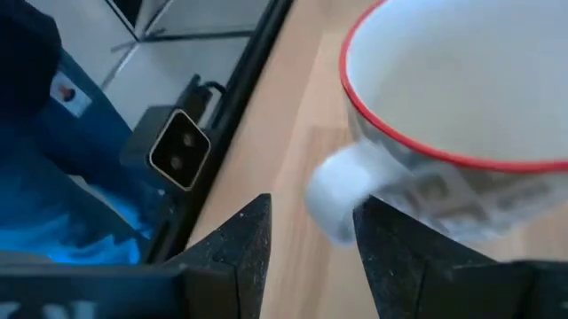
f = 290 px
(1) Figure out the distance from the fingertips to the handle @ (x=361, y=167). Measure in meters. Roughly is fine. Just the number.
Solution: 0.03
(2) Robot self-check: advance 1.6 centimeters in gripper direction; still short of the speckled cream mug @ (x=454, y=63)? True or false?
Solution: true
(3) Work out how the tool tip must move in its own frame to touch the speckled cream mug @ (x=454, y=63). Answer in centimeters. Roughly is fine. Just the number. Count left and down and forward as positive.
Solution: -6, -5, 3
